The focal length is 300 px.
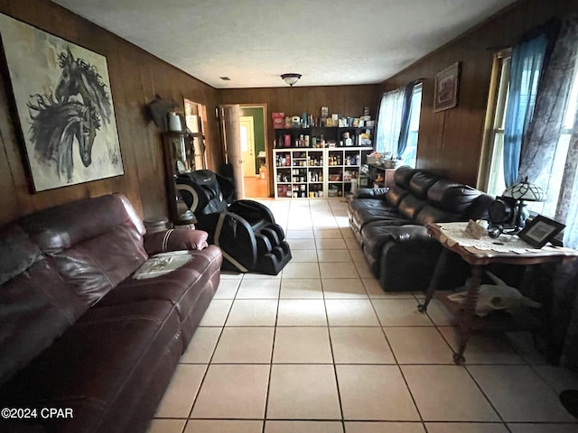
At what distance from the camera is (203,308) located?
2.25 m

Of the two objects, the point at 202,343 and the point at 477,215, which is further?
the point at 477,215

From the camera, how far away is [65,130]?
2.17 metres

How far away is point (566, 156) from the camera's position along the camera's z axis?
1.78 meters

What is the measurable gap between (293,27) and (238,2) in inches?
26.8

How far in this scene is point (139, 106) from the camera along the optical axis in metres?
3.20

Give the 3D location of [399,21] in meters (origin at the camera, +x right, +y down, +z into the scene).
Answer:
(0.94, -1.66, 2.55)

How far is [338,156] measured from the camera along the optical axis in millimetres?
6387

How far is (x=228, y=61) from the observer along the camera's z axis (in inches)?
155

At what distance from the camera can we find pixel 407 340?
6.67 ft

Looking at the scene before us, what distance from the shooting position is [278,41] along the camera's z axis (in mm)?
3070

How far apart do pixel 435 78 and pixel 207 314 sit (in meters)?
3.62

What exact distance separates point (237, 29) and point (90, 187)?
1848 millimetres

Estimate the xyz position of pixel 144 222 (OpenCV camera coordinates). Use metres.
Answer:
(-1.49, 0.06, 3.10)

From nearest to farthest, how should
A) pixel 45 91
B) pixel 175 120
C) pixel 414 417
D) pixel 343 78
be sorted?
pixel 414 417, pixel 45 91, pixel 175 120, pixel 343 78

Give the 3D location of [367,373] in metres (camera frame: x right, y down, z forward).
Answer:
(0.46, 0.92, 1.76)

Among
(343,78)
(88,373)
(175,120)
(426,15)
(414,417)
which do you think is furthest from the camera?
(343,78)

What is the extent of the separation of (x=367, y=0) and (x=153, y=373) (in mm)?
2662

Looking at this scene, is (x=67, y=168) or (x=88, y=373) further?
(x=67, y=168)

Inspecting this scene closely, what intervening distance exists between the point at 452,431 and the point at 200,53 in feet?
13.1

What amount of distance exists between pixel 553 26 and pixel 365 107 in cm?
454

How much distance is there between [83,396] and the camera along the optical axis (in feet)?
3.57

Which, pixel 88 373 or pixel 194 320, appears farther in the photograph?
pixel 194 320
